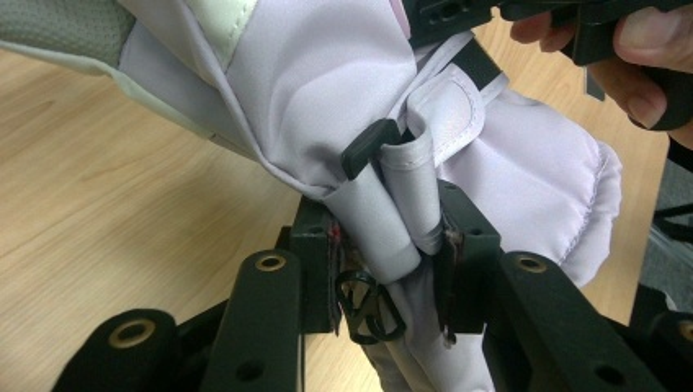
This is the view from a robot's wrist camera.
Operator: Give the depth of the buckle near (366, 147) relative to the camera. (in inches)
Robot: The camera is 3.1 inches from the buckle near (366, 147).
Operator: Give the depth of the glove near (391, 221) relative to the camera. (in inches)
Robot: The camera is 3.3 inches from the glove near (391, 221).
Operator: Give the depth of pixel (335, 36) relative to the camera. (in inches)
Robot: The camera is 3.0 inches from pixel (335, 36).
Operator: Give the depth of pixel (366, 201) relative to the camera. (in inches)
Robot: The camera is 3.2 inches from pixel (366, 201).
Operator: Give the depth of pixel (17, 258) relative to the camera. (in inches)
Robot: The camera is 7.4 inches from pixel (17, 258).
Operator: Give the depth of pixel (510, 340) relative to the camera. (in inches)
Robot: The camera is 2.7 inches from pixel (510, 340).
